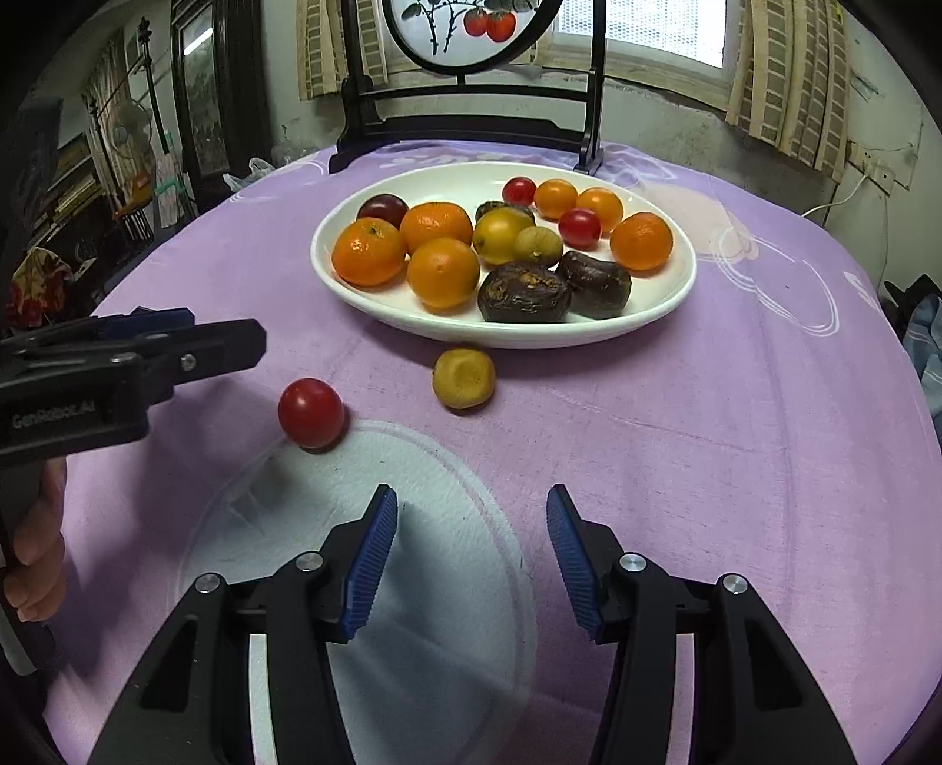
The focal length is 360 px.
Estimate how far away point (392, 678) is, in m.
0.10
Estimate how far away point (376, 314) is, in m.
0.16
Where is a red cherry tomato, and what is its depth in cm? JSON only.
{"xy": [312, 412], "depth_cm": 13.7}
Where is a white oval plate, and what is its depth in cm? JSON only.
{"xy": [469, 184], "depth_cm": 29.2}
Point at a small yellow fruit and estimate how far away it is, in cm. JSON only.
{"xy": [463, 375], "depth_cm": 14.8}
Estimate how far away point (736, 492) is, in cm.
13.0
